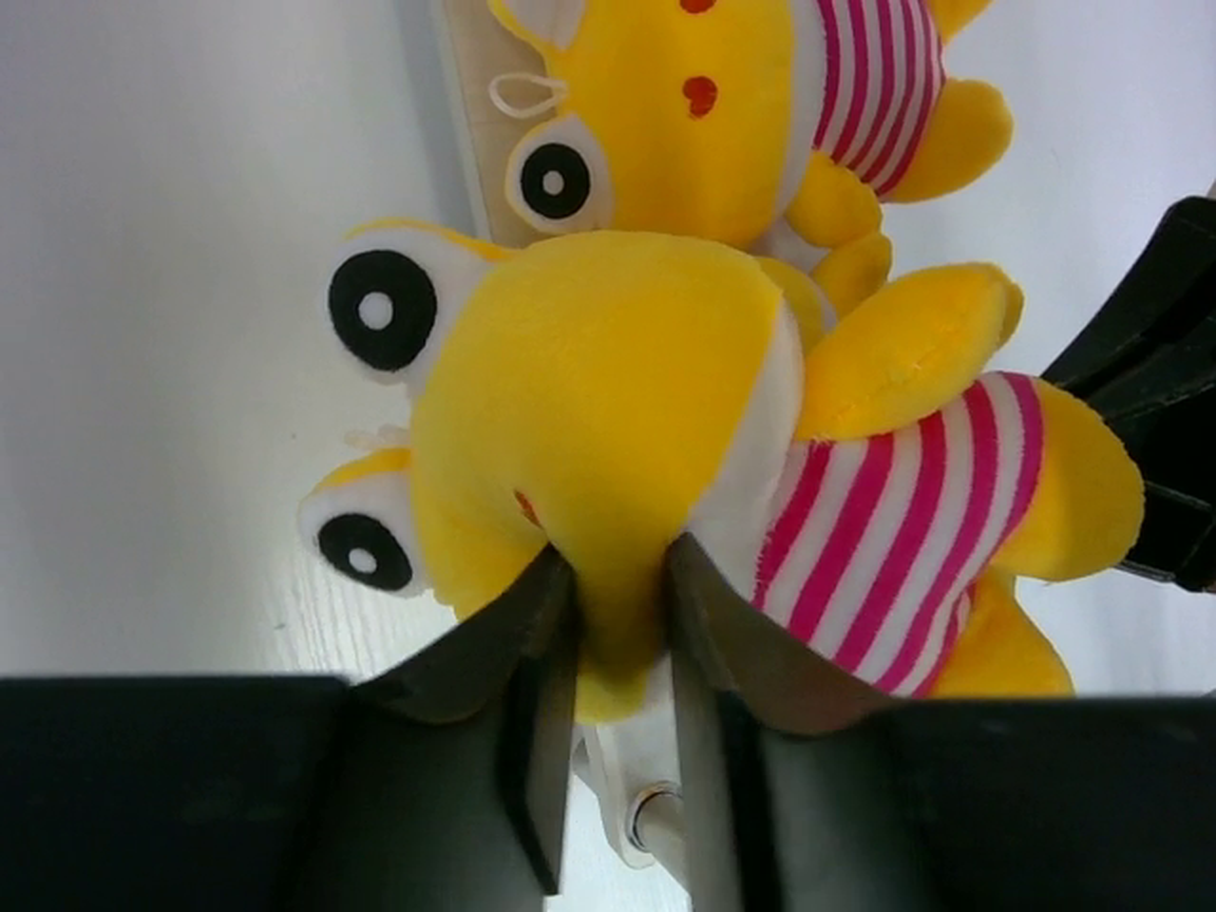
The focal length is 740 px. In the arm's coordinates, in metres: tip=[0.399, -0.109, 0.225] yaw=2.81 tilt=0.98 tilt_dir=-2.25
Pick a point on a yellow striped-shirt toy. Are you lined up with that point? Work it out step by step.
Yellow striped-shirt toy: at (608, 382)
Where the gripper would land, going straight down: (425, 510)
Error right in the image ≈ -0.015 m, ignoring height (the point only appears right of the landing spot because of the viewpoint)
Error up in the image ≈ 0.030 m
Image right, in the arm's axes = (cos(yaw), sin(yaw)) = (cos(2.81), sin(2.81)) = (-0.946, 0.326)
Image up, in the arm's axes = (-sin(yaw), cos(yaw)) = (-0.326, -0.946)
Move = error right × image right + error up × image up = -0.015 × (-0.946, 0.326) + 0.030 × (-0.326, -0.946) = (0.004, -0.033) m
Goal = tip + move = (0.399, -0.109) + (0.004, -0.033) = (0.403, -0.142) m
Length of the move = √(0.004² + (-0.033)²) = 0.033 m
Lined up (within 0.02 m)? 0.033 ≥ 0.02, so no
